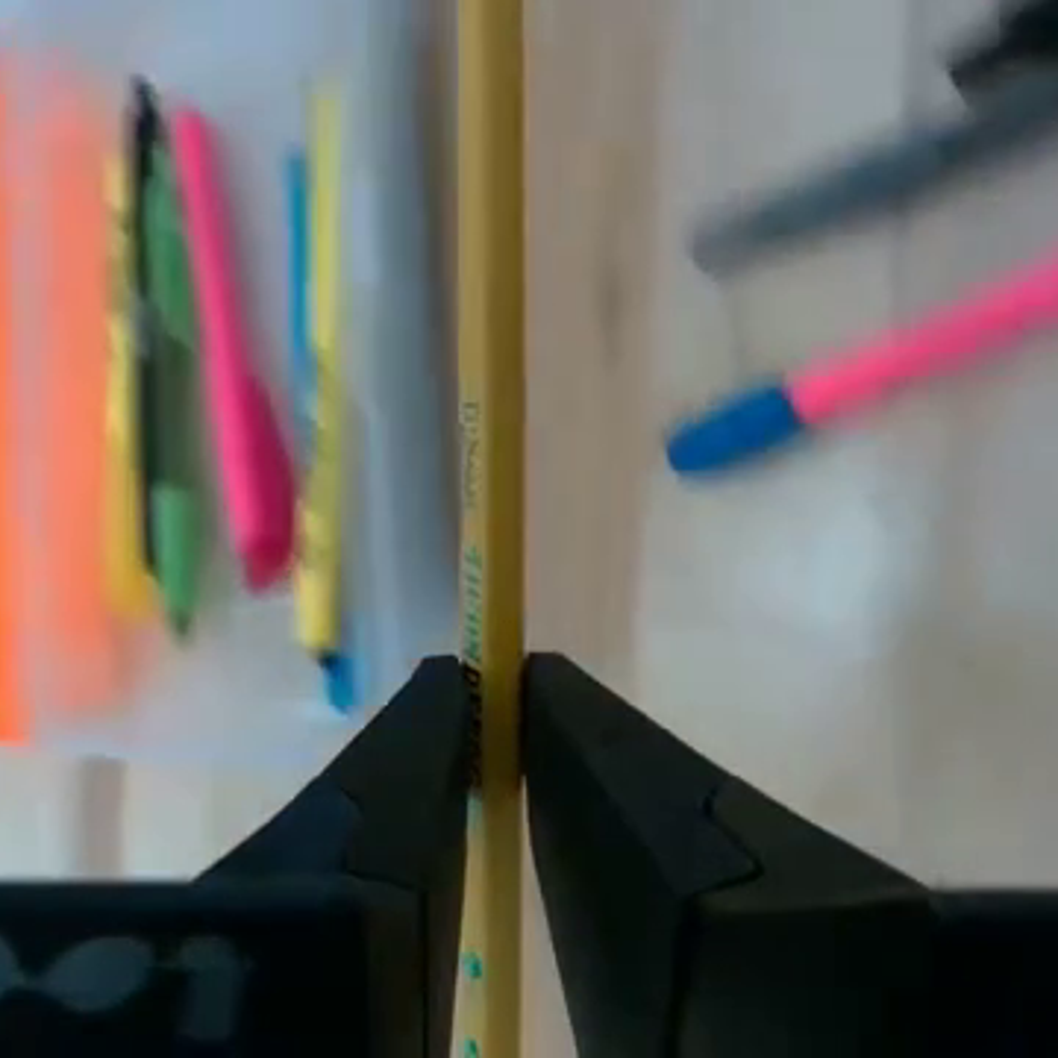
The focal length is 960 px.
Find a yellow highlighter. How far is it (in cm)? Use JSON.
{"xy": [315, 527], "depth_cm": 20.9}
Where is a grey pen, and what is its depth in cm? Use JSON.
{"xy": [903, 166], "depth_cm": 14.8}
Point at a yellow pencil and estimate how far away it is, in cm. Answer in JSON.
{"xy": [492, 459], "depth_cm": 9.8}
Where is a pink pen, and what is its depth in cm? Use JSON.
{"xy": [245, 430], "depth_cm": 23.7}
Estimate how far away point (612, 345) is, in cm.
18.7
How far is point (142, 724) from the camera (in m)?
0.243
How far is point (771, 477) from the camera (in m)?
0.166
